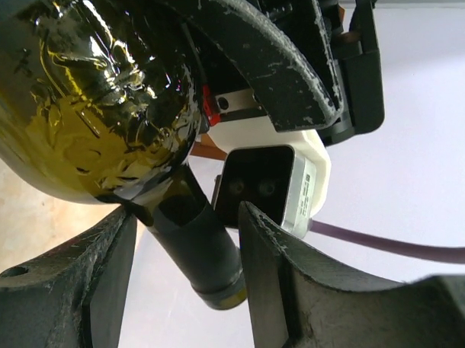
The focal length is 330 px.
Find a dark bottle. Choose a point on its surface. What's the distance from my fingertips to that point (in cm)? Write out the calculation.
Where the fingertips would meet: at (187, 213), depth ≈ 14.9 cm
Dark bottle: at (71, 84), depth ≈ 8.3 cm
Forward = object depth - fingertip depth = 8.3 - 14.9 = -6.6 cm
Right of the fingertips ≈ -2.8 cm
Down from the fingertips ≈ -4.1 cm
Total distance = √(forward² + right² + down²) = √((-6.6)² + (-2.8)² + (-4.1)²) = 8.3 cm
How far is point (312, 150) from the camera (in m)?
0.148
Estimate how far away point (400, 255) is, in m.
0.489
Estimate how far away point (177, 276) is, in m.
0.551
